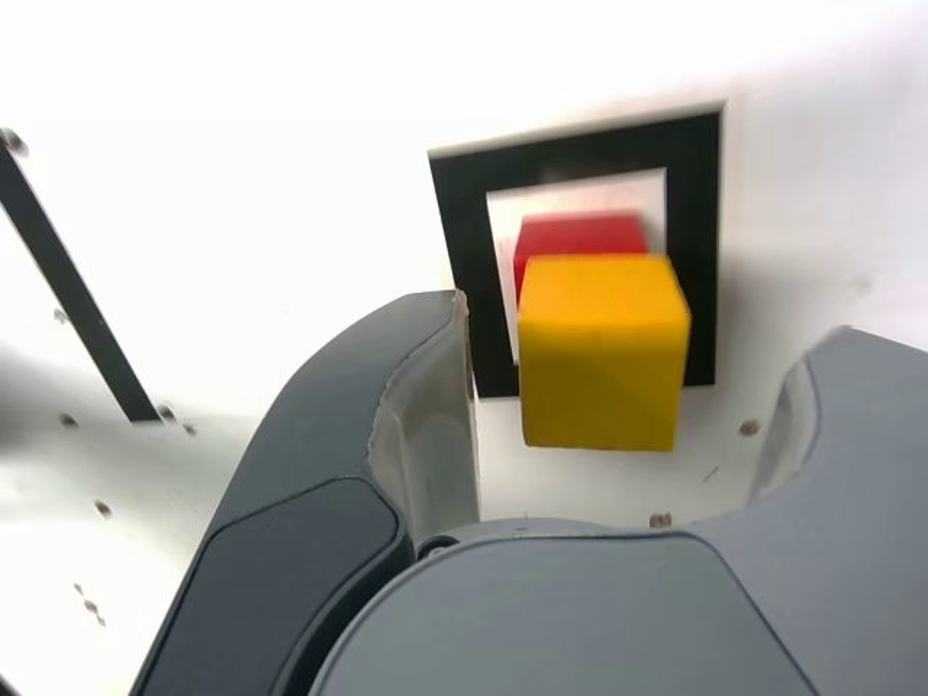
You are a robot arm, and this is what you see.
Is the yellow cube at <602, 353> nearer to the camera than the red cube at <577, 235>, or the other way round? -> Pretty sure it's the yellow cube.
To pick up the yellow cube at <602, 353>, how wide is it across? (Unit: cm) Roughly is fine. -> About 4 centimeters.
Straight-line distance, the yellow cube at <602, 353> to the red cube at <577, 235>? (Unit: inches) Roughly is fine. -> Looks like 2 inches.
